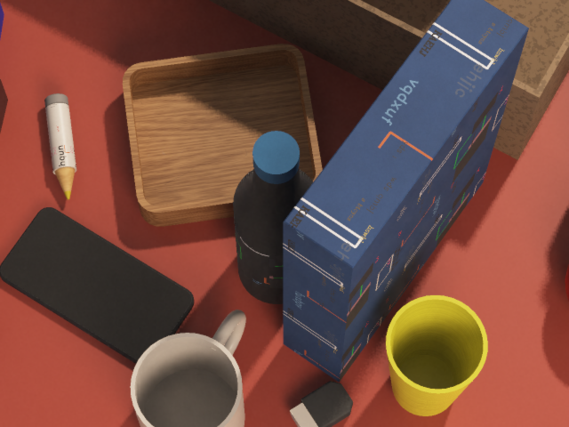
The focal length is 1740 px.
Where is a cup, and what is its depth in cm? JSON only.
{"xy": [434, 352], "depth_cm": 129.3}
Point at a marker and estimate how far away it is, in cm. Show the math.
Pixel: (60, 140)
Endpoints: (55, 93), (68, 199)
Apparent size = sqrt((68 - 55)^2 + (199 - 93)^2) = 107 px
True size: about 8.6 cm
Depth = focal length * true size / apparent size = 1740 * 8.6 / 107 = 139.9 cm
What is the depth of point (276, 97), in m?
1.373
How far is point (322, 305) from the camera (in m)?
1.151
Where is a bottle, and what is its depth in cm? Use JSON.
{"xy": [267, 213], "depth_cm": 116.4}
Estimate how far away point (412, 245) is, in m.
1.211
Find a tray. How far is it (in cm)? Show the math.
Pixel: (212, 126)
Endpoints: (131, 147), (314, 122)
Apparent size = sqrt((314 - 131)^2 + (147 - 122)^2) = 185 px
True size: about 14.1 cm
Depth = focal length * true size / apparent size = 1740 * 14.1 / 185 = 132.6 cm
